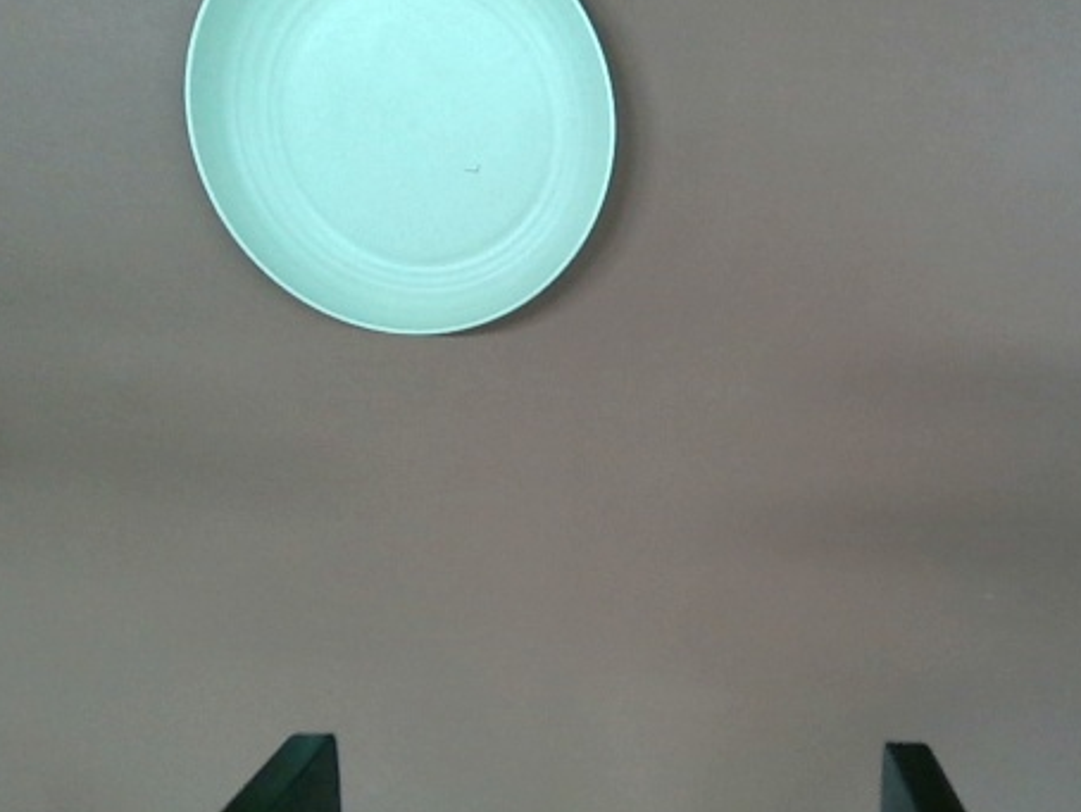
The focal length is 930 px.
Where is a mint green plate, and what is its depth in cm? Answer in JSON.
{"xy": [401, 108], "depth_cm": 50.2}
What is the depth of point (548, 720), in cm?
62.3
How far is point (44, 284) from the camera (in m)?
0.537
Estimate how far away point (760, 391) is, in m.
0.554
